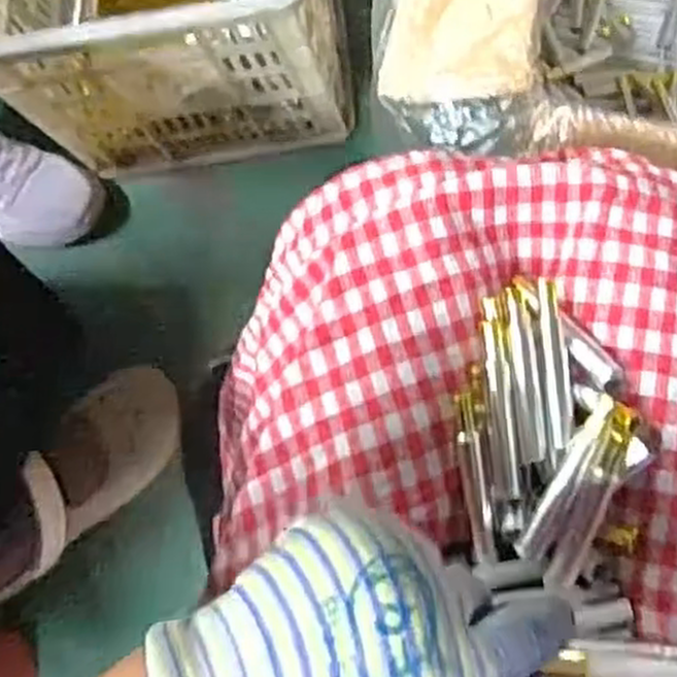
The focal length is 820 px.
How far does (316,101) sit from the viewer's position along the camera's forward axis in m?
0.82

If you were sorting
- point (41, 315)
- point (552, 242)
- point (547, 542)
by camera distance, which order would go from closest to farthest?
point (547, 542) → point (552, 242) → point (41, 315)

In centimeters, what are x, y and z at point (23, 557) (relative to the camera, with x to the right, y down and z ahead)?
(-25.3, 17.2, 76.8)

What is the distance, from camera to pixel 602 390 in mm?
415

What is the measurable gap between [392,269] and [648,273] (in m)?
0.14

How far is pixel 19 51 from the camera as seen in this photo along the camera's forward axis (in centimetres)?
68.9

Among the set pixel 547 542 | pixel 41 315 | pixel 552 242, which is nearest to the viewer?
pixel 547 542

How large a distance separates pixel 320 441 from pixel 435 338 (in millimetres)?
79

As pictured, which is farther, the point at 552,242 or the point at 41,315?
the point at 41,315

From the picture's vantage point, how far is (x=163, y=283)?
961 mm

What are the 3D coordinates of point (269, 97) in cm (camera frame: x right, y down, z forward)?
(-6.7, -24.1, 80.3)

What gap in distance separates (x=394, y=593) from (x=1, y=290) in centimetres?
52.2

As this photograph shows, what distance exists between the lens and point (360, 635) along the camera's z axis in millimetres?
280

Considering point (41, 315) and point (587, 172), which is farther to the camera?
point (41, 315)

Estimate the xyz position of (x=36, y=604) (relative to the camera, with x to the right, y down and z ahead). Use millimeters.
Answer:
(-254, 221, 812)

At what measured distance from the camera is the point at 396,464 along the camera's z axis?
430mm

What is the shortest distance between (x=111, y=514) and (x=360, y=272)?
474mm

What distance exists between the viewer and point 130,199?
93.0 centimetres

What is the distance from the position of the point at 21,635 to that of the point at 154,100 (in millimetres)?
486

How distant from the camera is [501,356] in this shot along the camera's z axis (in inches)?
16.71

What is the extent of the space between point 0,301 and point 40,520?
19.4 centimetres

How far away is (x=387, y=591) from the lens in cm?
28.4
